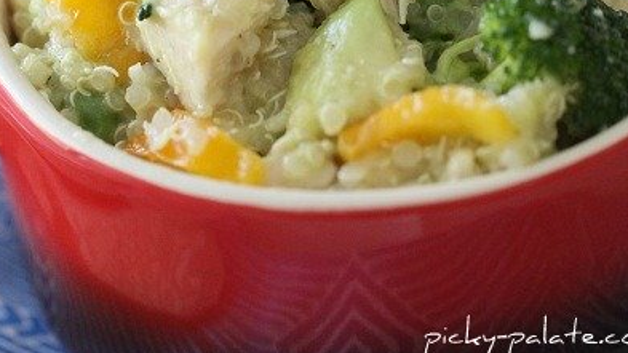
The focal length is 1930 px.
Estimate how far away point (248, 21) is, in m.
0.258
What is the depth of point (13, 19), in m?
0.285
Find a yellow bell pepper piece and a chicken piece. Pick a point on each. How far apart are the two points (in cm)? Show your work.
Yellow bell pepper piece: pixel (430, 120), depth ≈ 24.5 cm
Chicken piece: pixel (205, 24), depth ≈ 25.4 cm
Offset in the image plane ≈ 3.1 cm
Depth offset = 25.4 − 24.5 = 0.9 cm
Distance = √(offset in the image plane² + depth offset²) = √(3.1² + 0.9²) = 3.2 cm
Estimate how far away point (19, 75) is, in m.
0.266
